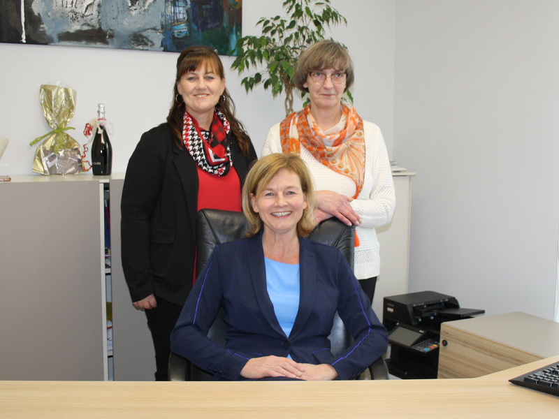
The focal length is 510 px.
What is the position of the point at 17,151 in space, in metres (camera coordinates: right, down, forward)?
(-1.41, -0.31, 2.74)

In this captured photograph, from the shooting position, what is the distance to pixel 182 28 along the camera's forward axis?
9.87 feet

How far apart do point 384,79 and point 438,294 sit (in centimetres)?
163

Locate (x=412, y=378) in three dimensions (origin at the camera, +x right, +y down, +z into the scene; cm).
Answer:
(68, 86, 261)

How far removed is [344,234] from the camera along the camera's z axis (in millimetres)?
1763

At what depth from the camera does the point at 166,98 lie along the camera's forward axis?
3.06 m

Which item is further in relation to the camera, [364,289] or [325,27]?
[325,27]

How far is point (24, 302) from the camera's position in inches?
91.3

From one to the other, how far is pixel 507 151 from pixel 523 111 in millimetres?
223

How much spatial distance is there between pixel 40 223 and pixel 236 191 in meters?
0.96

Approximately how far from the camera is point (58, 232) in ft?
7.79

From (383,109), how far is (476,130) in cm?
85

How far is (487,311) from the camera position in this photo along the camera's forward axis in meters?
2.88

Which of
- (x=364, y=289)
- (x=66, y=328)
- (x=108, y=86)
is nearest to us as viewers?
(x=364, y=289)

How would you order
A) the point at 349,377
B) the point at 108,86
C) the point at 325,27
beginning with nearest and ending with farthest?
the point at 349,377 < the point at 108,86 < the point at 325,27

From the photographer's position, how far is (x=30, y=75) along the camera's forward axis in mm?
2740

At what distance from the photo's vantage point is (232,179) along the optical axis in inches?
82.1

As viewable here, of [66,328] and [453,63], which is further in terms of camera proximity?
[453,63]

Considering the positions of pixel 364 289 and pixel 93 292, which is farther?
pixel 93 292

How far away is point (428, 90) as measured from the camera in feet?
11.0

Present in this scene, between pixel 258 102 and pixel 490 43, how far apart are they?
141cm

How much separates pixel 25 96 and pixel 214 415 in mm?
2379

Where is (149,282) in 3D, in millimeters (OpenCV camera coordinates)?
(-509, 287, 2010)
